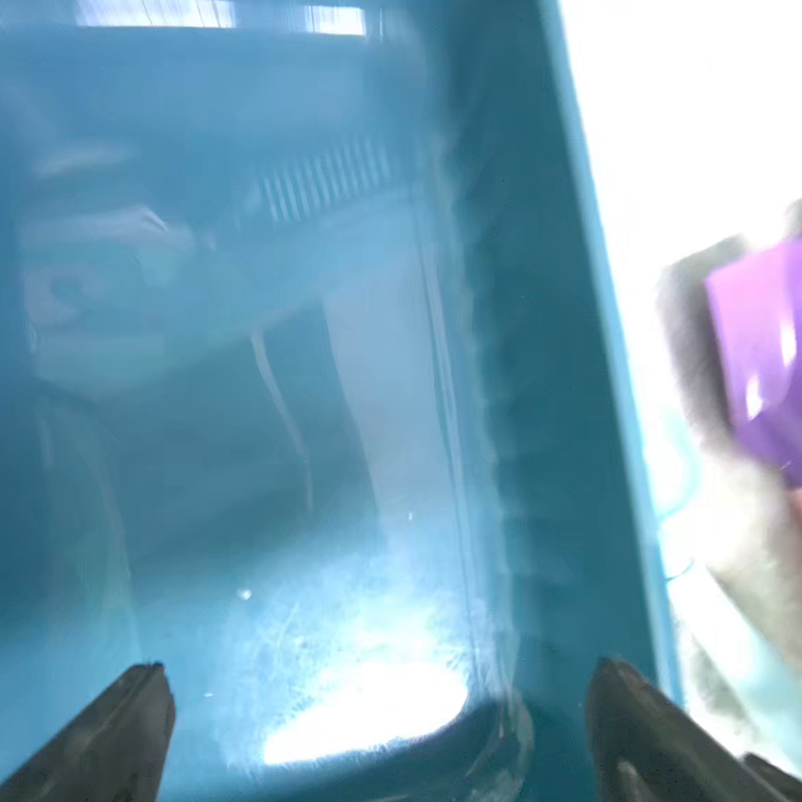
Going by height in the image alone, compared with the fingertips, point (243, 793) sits lower.
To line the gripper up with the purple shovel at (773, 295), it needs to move 7.1 inches to the right.
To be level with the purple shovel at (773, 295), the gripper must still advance 5.9 inches.
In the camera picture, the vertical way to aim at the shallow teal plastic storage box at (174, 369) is up.
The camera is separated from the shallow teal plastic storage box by 7.1 inches.
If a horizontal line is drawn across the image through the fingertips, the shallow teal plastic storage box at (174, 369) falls above it.
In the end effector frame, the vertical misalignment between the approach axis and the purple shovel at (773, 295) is 1.5 inches up.
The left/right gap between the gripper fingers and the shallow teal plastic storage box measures 3.1 inches to the left.
